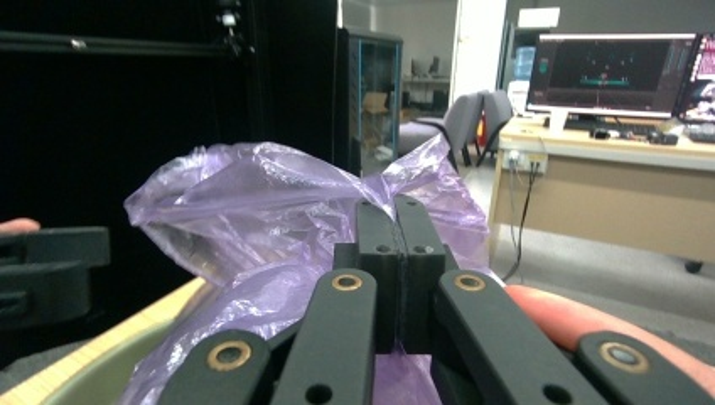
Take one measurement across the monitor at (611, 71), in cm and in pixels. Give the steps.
True size ≈ 34.9 cm
Opposite edges: (611, 34), (611, 115)
Apparent size = 115 - 34 = 81 px
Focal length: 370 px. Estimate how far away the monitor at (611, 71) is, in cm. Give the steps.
Depth = focal length * true size / apparent size = 370 * 34.9 / 81 = 159.4 cm
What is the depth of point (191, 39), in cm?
127.6
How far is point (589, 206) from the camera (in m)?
1.481
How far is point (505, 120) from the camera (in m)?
3.445
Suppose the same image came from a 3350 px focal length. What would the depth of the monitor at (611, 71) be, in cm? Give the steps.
Depth = focal length * true size / apparent size = 3350 * 34.9 / 81 = 1443.4 cm
